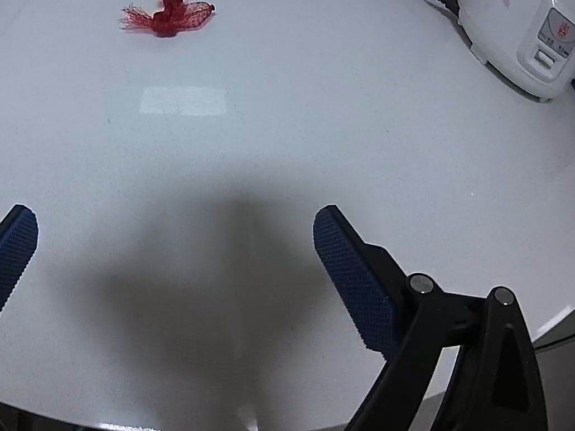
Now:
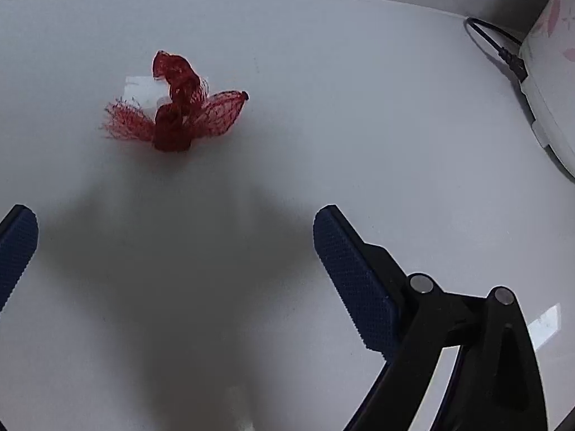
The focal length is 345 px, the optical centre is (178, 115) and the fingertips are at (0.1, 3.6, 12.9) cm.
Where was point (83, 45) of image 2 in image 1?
out of view
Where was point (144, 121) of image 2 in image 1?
[145, 16]
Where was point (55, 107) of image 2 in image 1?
[87, 18]
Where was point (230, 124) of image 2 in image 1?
[203, 24]
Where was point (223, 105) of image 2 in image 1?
[197, 11]
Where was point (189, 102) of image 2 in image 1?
[174, 8]
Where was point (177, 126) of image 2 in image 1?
[167, 22]
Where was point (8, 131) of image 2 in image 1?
[54, 33]
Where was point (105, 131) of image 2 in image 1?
[120, 23]
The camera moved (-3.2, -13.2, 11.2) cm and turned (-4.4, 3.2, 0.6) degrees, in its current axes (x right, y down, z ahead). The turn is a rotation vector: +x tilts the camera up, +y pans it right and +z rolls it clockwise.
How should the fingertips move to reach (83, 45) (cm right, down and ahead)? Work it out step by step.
In image 1: out of view, so can't triangulate
Estimated depth ~ 30.0 cm
Right of the camera ~ -8.7 cm
Down from the camera ~ -6.3 cm
Offset = (right, down, depth) - fingertips = (-8.7, -6.3, 30.0) - (0.1, 3.6, 12.9) = (-8.8, -9.9, 17.1) cm
Between the fingers? no
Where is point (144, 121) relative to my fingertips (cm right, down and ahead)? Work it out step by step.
In image 1: (145, 16)
Lens distortion: small
With the camera's turn undone = (145, 16) rotated by (4.4, -3.2, -0.6) degrees = (123, -14)
Parallax in y = -14 - 121 = -135 px
Pixels from centre = -14 - 115 = -129 px
Depth = (focal length * move down - pixels from centre * move ahead) / parallax = (345 * (-13.2) - (-129) * 11.2) / (-135) = (-4554 - (-1444.8)) / (-135) = -3109.2 / (-135) = 23.0 cm
Right of the camera = (x - centre x) * depth / focal length = (144 - 178) * 23.0 / 345 = -2.3 cm
Down from the camera = (y - centre y) * depth / focal length = (121 - 115) * 23.0 / 345 = 0.4 cm
Offset = (right, down, depth) - fingertips = (-2.3, 0.4, 23.0) - (0.1, 3.6, 12.9) = (-2.4, -3.2, 10.1) cm
Between the fingers? no
